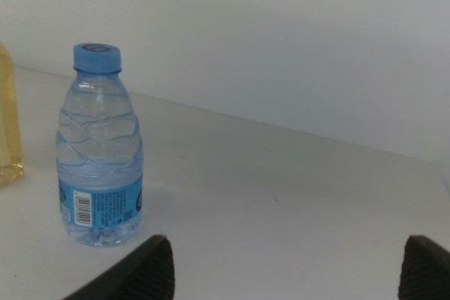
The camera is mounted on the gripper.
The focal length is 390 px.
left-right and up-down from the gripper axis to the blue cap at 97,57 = Left 5.1 in, then up 1.5 in
